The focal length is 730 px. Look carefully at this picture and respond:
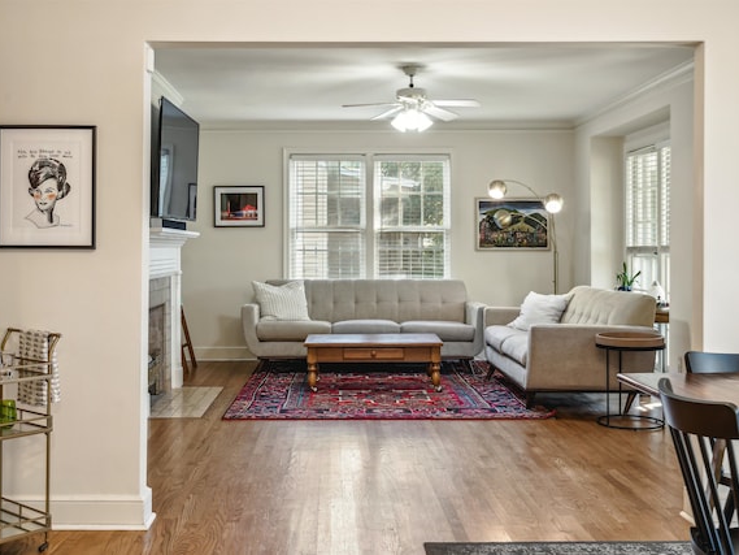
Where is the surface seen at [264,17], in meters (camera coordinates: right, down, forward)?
(-0.46, -1.13, 3.16)

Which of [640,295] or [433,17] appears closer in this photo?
[433,17]

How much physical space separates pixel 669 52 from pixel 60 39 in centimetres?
398

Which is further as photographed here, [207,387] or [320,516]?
[207,387]

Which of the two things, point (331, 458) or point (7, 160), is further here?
point (331, 458)

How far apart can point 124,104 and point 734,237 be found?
107 inches

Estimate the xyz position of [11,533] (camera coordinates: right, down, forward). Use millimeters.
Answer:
(-1405, 1003, 2841)

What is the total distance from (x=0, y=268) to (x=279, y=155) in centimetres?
503

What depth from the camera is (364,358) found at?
6.05m

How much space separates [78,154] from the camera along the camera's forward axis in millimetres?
3138

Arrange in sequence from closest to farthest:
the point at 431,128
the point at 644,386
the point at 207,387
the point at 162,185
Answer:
1. the point at 644,386
2. the point at 162,185
3. the point at 207,387
4. the point at 431,128

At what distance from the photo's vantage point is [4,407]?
9.24ft

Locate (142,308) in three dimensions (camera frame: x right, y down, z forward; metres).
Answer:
(-1.00, 0.14, 3.19)

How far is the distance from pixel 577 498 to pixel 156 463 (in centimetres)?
228

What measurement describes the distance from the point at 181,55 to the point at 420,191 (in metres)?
3.58

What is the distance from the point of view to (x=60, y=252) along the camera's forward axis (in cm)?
315

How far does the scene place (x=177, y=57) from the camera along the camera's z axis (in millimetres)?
5123

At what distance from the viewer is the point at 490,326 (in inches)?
271

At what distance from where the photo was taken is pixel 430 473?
12.8 feet

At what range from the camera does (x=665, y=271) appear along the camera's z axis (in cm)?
648

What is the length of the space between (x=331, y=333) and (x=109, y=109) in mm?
4237

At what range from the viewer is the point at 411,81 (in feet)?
18.8

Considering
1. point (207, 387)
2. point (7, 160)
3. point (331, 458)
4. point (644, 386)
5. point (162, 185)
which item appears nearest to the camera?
point (644, 386)
